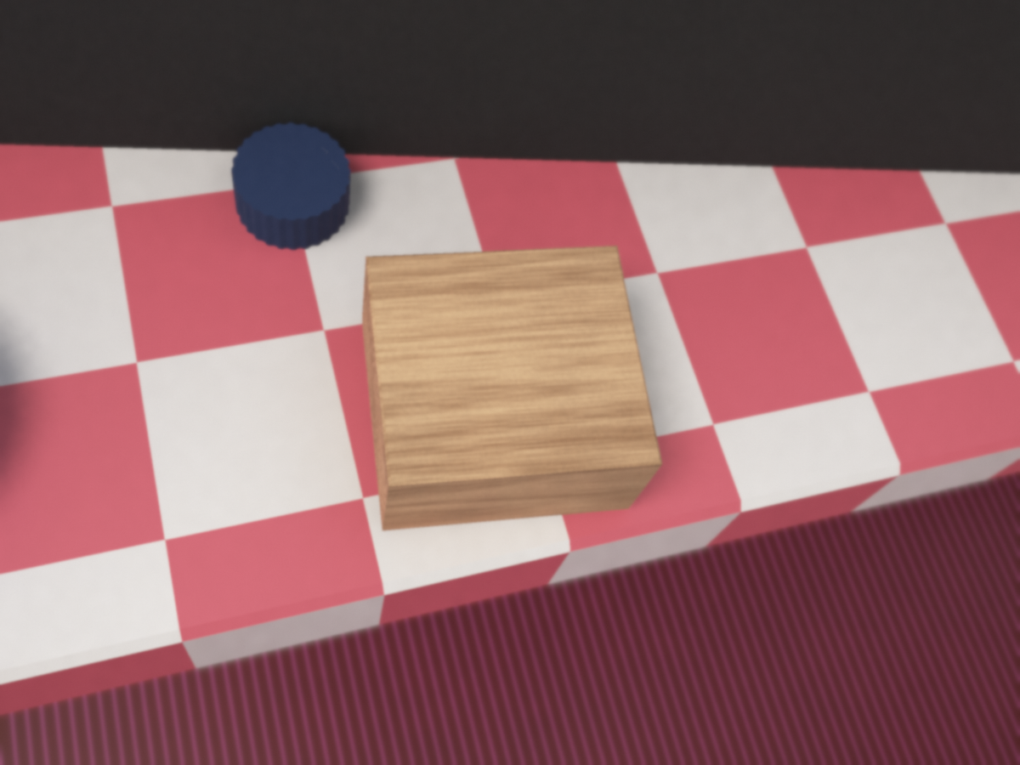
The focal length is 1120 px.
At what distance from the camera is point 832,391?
0.252 metres

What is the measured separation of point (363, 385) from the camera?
23.6 centimetres

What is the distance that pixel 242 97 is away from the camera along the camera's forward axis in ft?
0.784

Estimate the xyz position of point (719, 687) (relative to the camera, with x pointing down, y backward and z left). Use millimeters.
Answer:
(290, -1067, -199)

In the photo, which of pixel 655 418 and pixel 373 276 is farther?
pixel 655 418

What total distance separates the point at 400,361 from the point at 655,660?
0.915m

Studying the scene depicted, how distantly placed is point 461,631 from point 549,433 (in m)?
0.877

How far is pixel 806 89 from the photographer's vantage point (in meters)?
0.250

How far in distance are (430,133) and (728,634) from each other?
91.8cm

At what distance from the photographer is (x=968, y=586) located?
3.773 feet

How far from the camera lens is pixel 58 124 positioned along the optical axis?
0.243m

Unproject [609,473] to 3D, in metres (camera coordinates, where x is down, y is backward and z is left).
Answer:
(0.017, -0.209, -0.019)

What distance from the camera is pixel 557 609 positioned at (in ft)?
3.530

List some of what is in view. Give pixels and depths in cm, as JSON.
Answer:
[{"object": "block", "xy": [504, 386], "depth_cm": 21.0}]

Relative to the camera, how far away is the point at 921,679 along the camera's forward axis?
1.100 metres

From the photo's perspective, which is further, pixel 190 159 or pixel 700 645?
pixel 700 645

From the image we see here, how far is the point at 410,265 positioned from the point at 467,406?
0.032m
